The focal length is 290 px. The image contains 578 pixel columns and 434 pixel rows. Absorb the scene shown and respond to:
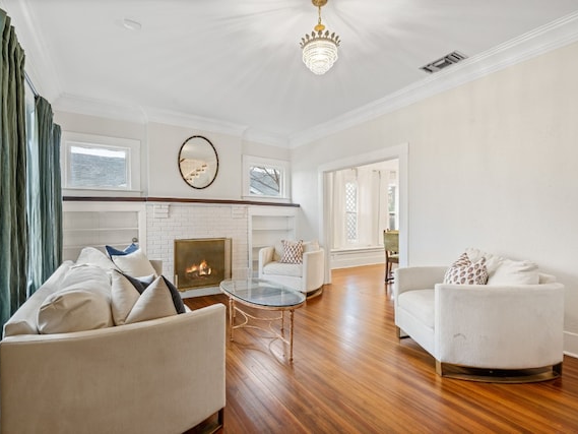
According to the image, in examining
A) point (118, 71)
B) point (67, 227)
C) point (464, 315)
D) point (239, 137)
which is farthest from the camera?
point (239, 137)

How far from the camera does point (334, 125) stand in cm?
477

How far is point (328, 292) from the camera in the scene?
4680mm

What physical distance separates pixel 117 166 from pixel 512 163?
480 cm

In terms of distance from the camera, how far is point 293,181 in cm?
581

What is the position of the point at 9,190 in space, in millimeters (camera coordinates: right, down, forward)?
(-1604, -151, 1619)

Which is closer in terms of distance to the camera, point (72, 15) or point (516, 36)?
point (72, 15)

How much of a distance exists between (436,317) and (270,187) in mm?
4002

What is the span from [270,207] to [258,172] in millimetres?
759

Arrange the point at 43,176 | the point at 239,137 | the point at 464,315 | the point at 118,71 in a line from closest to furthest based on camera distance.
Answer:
the point at 464,315 < the point at 43,176 < the point at 118,71 < the point at 239,137

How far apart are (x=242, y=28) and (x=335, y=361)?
284 centimetres

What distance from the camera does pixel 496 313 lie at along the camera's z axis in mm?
2132

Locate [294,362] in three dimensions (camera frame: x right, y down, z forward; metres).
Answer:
(0.04, 1.18, 2.39)

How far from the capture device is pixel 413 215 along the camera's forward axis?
145 inches

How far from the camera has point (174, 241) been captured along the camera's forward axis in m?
4.32

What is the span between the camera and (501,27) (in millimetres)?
2499

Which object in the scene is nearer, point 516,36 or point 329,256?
point 516,36

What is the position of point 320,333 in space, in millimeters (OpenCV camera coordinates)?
(314, 1191, 3001)

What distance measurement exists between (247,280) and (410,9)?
297 centimetres

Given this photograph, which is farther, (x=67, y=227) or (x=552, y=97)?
(x=67, y=227)

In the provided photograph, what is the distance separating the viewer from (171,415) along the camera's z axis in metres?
1.42

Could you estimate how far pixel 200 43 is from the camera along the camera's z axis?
8.49 feet

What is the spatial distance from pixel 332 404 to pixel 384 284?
3.63m
